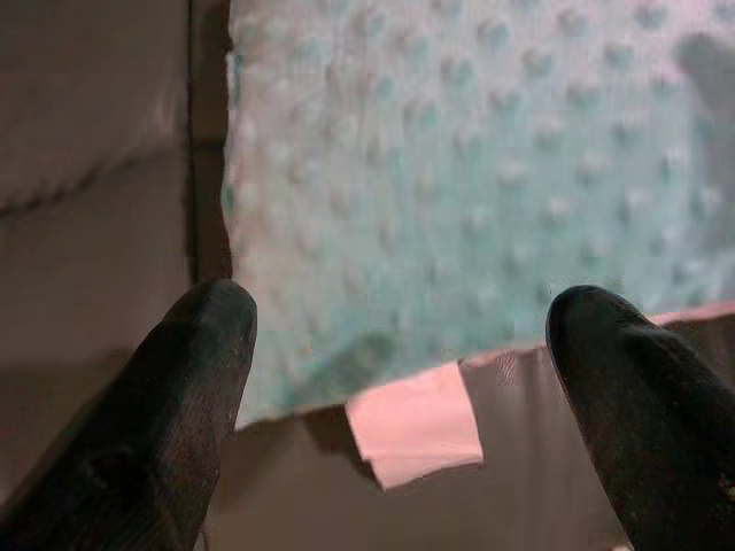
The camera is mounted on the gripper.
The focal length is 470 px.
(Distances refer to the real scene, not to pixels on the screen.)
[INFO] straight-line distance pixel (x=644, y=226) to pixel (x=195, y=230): 215 millimetres
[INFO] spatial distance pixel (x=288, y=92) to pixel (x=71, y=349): 171 millimetres
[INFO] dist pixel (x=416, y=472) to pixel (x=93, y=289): 188 millimetres
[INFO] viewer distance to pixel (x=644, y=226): 171 millimetres
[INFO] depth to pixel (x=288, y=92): 172 millimetres
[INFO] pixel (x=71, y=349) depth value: 234 millimetres
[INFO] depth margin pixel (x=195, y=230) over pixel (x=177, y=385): 190 millimetres
